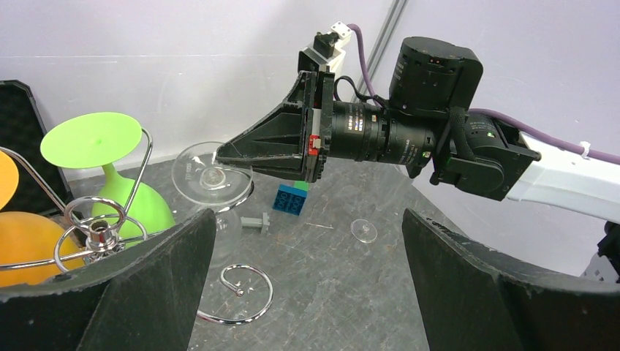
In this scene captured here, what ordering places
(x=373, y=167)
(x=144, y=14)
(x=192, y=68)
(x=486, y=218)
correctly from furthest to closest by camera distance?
(x=373, y=167)
(x=486, y=218)
(x=192, y=68)
(x=144, y=14)

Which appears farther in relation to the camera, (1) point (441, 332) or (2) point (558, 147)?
(2) point (558, 147)

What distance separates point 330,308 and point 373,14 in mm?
757

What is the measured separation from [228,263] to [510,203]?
0.692m

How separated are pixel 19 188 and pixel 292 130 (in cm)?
48.7

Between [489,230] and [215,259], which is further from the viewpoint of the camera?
[489,230]

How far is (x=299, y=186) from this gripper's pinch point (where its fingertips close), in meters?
0.558

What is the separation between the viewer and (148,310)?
8.6 cm

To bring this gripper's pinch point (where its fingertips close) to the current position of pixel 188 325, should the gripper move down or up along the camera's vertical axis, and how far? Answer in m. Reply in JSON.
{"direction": "down", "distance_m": 0.036}

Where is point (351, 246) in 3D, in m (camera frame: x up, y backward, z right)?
(-0.158, -0.710, 0.082)

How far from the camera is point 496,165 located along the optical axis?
0.922ft

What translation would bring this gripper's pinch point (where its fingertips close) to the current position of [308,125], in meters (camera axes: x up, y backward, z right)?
(0.063, -0.129, -0.004)

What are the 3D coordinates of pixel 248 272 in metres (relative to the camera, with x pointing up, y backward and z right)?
(-0.180, -0.591, -0.125)

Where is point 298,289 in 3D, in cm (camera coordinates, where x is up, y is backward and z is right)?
(-21.4, -59.5, -3.1)

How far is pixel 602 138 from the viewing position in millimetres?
630

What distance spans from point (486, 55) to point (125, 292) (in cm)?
87.7

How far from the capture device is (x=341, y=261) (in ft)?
2.207

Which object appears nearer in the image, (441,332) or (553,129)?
(441,332)

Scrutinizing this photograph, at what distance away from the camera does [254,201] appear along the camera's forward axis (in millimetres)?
721

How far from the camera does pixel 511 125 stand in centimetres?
31.8

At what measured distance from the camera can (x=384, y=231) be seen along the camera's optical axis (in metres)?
0.774

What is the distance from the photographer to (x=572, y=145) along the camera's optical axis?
1.017 ft

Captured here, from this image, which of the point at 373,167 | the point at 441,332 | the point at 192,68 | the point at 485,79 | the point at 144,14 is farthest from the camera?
the point at 373,167

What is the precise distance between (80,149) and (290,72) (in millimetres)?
635

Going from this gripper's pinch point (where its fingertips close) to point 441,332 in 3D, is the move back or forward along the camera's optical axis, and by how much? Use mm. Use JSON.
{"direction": "back", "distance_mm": 45}

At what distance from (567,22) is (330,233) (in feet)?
2.138

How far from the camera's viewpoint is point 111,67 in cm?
56.6
